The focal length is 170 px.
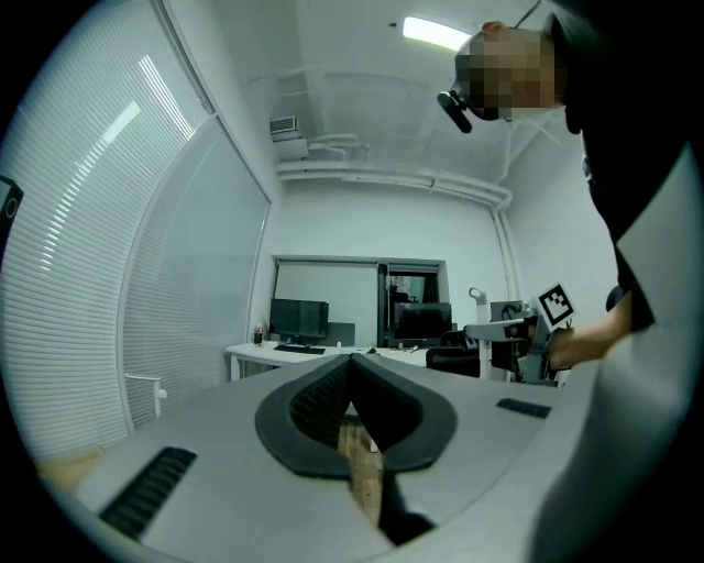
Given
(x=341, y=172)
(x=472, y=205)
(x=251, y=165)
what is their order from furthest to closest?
(x=472, y=205) > (x=341, y=172) > (x=251, y=165)

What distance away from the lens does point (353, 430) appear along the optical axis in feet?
3.80

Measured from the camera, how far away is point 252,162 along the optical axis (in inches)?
48.85

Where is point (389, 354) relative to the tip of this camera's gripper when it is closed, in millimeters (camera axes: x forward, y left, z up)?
(1225, -337, -609)

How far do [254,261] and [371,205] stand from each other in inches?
59.77

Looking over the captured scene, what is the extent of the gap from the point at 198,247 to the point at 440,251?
7.611 feet

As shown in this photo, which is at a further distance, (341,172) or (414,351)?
(341,172)

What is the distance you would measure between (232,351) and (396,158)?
9.373 ft

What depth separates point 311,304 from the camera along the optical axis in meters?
1.55

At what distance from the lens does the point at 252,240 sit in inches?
57.93

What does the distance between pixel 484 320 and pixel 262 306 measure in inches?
73.65

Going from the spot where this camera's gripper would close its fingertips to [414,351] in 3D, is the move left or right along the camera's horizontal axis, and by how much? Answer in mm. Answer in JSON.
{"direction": "right", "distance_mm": 580}

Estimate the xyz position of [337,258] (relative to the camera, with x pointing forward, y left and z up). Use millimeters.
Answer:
(1901, 147, 221)

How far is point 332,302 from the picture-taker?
73.04 inches

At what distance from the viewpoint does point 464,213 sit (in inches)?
78.62

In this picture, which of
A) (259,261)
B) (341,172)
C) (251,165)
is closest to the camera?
(251,165)

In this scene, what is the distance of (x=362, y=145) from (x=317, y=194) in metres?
0.83

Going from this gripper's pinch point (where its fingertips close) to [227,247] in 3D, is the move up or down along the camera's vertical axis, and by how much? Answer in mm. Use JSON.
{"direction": "up", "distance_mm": 293}

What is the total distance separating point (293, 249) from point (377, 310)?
121.1 cm

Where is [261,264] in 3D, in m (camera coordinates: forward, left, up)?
(1.640, 0.941, 0.144)

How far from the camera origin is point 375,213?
1.97 metres

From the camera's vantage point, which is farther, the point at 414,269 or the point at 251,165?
the point at 414,269

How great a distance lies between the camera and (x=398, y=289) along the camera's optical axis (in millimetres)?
1995

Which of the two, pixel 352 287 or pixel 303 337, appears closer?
pixel 303 337

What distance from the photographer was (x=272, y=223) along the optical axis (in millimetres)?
1795

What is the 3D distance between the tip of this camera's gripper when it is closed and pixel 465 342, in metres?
1.02

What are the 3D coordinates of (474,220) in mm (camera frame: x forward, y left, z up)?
(1980, -1786, 826)
